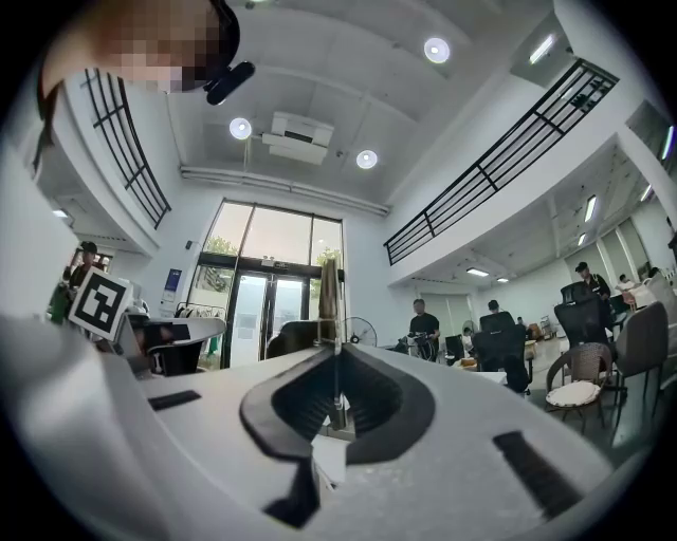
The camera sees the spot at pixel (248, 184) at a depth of 3.74m.
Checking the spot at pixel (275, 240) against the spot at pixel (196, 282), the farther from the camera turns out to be the spot at pixel (275, 240).
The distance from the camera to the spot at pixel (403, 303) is 4.16m.
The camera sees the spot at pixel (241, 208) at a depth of 3.96m.
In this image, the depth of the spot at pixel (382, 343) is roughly 3.47m.
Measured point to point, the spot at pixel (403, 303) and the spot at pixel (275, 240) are 3.87m apart.
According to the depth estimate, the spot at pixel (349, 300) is 3.68m from the camera.
